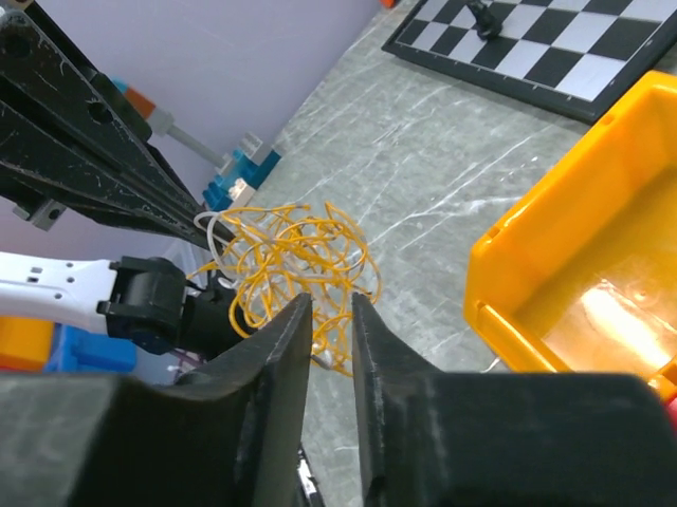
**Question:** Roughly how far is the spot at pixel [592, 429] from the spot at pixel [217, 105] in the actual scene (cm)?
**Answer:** The distance is about 68.8 cm.

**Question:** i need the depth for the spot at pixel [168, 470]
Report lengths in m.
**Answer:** Its depth is about 0.043 m.

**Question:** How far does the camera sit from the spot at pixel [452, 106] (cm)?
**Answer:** I'd say 43.5 cm.

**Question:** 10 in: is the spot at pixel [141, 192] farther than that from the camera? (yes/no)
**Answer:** No.

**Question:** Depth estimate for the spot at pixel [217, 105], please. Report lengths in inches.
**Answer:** 25.1 in.

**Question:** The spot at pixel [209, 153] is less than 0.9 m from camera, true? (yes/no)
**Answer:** Yes.

